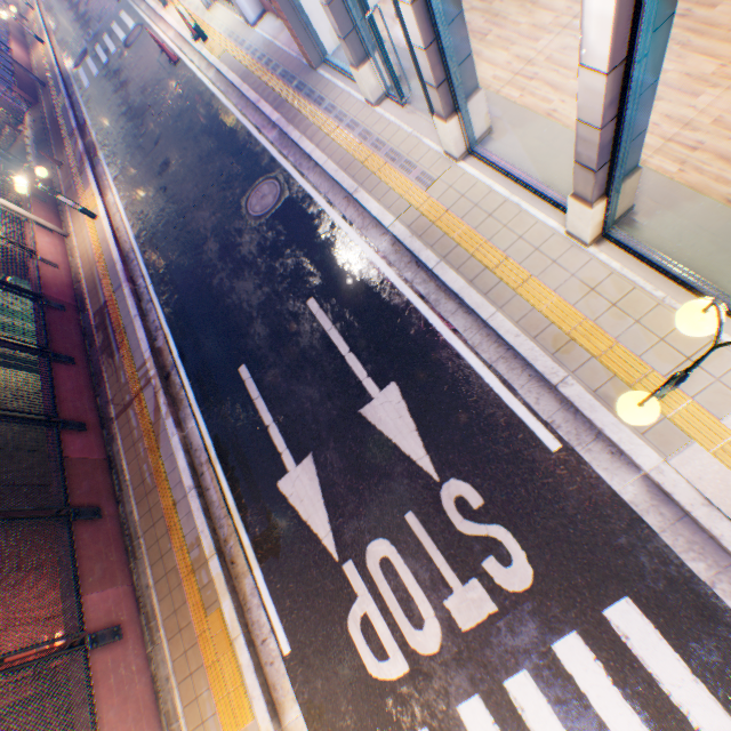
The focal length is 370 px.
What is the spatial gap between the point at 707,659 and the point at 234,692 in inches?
247

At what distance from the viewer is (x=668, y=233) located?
482cm

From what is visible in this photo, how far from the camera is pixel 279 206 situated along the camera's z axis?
29.5 ft

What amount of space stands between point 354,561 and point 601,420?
4.06 metres

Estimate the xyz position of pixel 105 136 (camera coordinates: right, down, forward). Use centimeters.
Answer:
(-1113, -981, 1566)

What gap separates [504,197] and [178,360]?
8016 mm

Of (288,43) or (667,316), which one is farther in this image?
(288,43)

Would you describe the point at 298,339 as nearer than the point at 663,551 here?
No

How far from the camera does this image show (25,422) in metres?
7.85

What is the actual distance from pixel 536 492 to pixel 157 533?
7231 millimetres

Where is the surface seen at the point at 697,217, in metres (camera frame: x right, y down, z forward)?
(4.29, -1.91, 4.72)

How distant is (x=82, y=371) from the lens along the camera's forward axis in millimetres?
10008

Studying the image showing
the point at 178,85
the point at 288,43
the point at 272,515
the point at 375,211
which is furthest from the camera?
the point at 178,85

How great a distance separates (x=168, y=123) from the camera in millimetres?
13188

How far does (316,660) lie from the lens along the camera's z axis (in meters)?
5.52

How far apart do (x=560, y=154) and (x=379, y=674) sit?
27.0ft

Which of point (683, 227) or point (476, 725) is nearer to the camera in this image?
point (476, 725)

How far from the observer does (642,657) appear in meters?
3.97

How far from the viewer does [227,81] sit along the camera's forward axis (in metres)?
12.0

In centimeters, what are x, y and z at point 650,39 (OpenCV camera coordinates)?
(238, -272, 305)

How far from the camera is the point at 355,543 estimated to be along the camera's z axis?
5.76m

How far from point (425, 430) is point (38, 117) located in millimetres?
28008

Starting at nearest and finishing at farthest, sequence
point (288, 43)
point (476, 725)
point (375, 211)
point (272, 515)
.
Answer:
point (476, 725) < point (272, 515) < point (375, 211) < point (288, 43)
